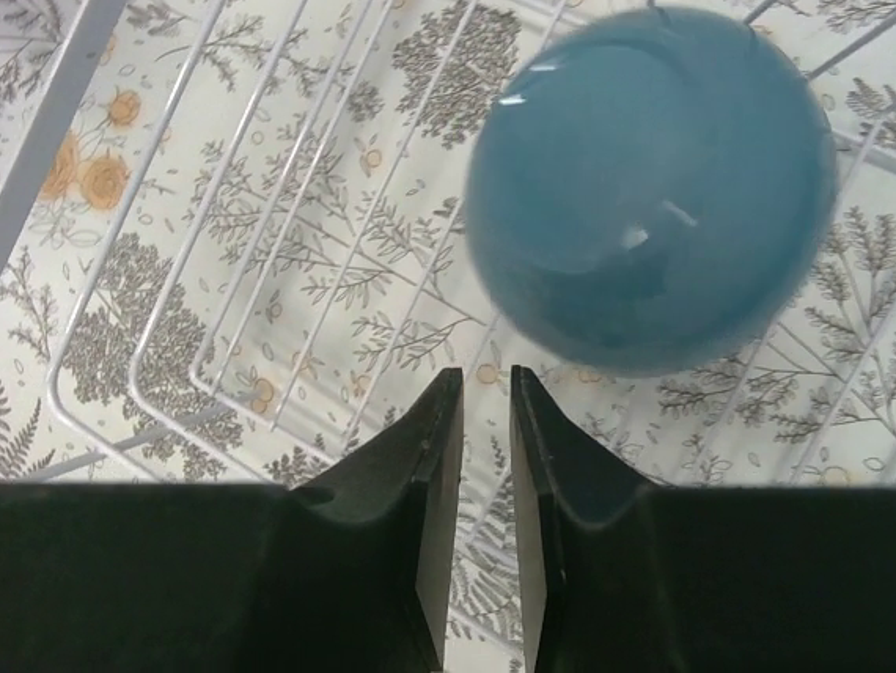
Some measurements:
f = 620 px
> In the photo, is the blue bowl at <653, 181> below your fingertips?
No.
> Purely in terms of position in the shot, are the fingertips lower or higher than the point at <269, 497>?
Higher.
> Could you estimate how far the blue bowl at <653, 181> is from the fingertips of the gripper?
64 millimetres.
